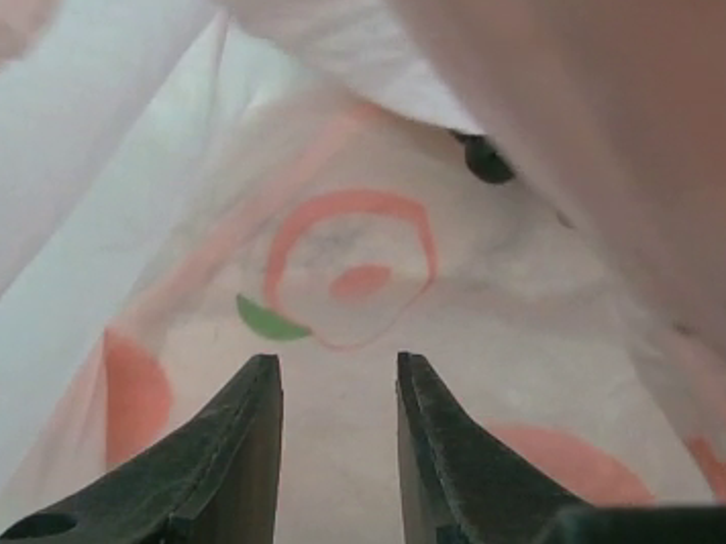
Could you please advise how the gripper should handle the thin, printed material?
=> Please pinch a loose fold gently and lift it slowly so that it doesn't snag or tear.
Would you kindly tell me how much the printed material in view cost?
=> I'm sorry, but the photo can't show what the printed material cost.
Give me the range from the camera to the point seen at (355, 257).
=> 28.0 centimetres.
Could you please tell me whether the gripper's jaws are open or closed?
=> They are open.
What's the camera depth reading for the point at (370, 341)?
=> 27.4 centimetres.
